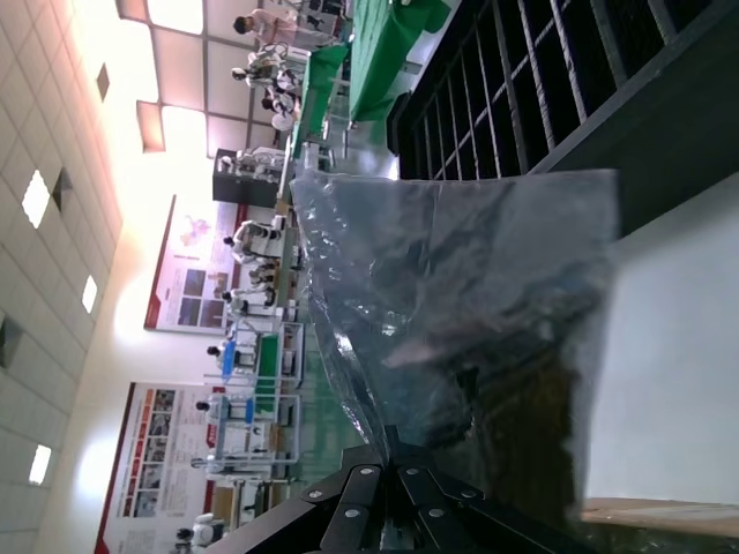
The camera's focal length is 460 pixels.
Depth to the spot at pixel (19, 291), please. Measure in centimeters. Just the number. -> 490.1
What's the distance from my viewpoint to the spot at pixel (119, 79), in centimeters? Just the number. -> 680.8
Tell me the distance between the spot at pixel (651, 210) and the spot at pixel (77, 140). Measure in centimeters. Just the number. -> 691.9
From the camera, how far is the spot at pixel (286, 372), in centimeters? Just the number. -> 673.4
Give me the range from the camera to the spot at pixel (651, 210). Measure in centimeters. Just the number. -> 41.1
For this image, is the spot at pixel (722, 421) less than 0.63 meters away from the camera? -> yes
